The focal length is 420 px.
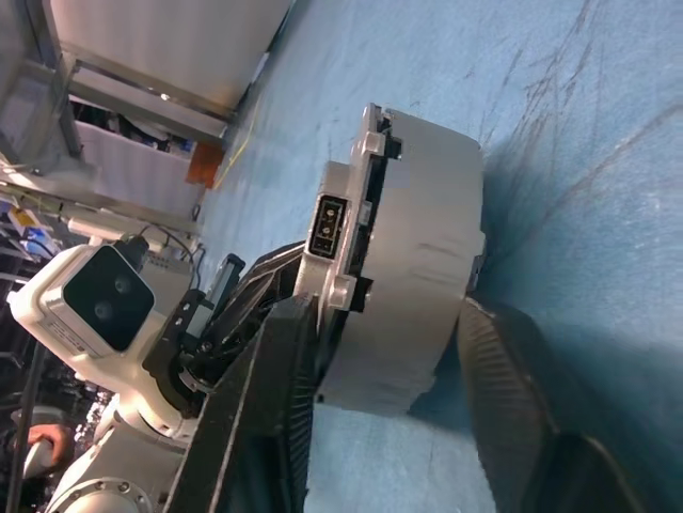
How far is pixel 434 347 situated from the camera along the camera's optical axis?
0.098 m

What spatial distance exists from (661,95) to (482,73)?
7.7 centimetres

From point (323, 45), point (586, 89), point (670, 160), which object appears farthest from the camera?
point (323, 45)

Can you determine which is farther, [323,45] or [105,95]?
[105,95]

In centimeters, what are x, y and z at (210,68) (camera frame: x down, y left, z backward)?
(-39.7, 26.2, -87.0)

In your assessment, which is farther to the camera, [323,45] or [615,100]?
[323,45]

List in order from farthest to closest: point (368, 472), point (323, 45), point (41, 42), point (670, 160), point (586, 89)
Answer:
1. point (41, 42)
2. point (323, 45)
3. point (368, 472)
4. point (586, 89)
5. point (670, 160)

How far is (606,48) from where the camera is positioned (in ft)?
0.370

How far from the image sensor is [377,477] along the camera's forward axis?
5.89 inches

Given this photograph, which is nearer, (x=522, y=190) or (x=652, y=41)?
(x=652, y=41)

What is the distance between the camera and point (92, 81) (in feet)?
3.082

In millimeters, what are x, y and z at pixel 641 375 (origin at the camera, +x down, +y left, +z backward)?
(23, -61, -83)

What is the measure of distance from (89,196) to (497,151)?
1.003m

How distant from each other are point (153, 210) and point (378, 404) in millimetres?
972

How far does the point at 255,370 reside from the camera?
7.0cm

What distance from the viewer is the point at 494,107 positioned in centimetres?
15.0

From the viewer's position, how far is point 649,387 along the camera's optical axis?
0.265 ft

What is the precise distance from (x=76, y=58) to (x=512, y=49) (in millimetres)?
1025

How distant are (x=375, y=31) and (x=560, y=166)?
22.3cm

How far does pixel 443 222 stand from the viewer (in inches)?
3.78

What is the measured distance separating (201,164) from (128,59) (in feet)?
0.921

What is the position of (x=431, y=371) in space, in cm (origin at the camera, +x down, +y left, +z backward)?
(2.7, -2.3, -10.2)

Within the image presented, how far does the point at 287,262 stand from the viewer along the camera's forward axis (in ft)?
0.493
